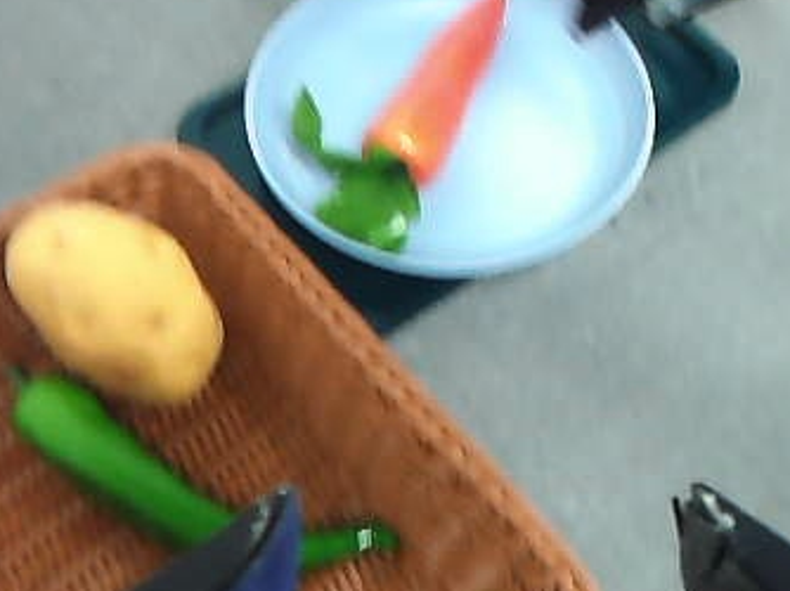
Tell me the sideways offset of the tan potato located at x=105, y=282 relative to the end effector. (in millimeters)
Left: 149 mm.
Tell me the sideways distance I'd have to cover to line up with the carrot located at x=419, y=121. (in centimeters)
Left: 3.6 cm.
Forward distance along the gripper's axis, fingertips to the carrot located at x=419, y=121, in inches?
~15.9 in.
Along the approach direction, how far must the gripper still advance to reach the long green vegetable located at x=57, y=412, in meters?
~0.269 m.
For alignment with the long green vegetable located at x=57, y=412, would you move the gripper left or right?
Left.
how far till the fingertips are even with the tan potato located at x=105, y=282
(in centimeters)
~27.7 cm.
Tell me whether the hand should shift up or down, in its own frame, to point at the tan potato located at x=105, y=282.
Down.
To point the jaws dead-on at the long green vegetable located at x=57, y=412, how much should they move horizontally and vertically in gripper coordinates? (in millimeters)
Left: 172 mm, down: 116 mm.
